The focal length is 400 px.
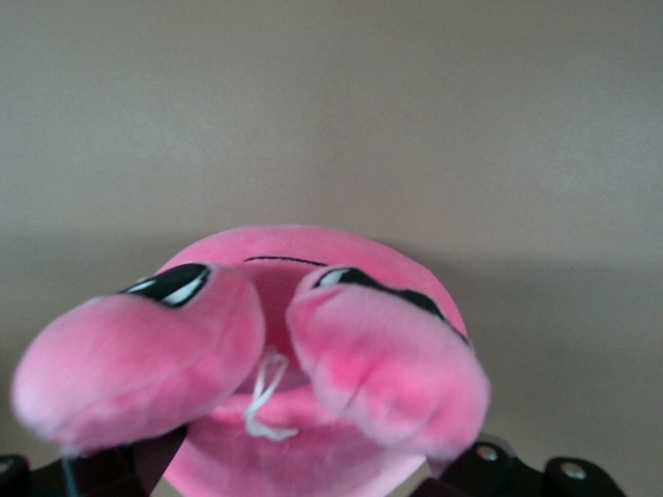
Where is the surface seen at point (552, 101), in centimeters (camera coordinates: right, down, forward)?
(13.9, -9.4, 25.3)

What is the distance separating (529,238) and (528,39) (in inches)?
4.95

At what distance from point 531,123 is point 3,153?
35.6cm

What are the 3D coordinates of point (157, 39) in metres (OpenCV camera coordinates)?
(-0.115, -0.138, 0.260)

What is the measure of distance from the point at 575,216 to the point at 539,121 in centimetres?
6.7

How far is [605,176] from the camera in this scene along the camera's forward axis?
0.845ft

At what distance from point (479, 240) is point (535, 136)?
2.97 inches

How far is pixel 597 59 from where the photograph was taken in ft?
0.816

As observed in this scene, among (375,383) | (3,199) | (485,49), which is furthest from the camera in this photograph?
(3,199)

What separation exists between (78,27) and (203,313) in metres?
0.267

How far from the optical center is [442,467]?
10.9cm

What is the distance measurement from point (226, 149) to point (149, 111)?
0.188 ft

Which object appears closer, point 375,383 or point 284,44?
point 375,383

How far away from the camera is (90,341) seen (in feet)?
0.280

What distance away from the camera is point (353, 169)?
264 millimetres

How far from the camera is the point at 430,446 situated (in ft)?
0.307

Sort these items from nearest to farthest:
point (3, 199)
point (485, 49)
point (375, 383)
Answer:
1. point (375, 383)
2. point (485, 49)
3. point (3, 199)

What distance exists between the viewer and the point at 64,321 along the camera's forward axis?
91mm

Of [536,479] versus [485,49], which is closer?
[536,479]

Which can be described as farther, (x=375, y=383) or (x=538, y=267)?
(x=538, y=267)

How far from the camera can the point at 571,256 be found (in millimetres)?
265

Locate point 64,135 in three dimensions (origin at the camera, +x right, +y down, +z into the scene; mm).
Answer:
(-184, -78, 271)

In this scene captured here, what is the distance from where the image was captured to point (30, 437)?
11.87 inches
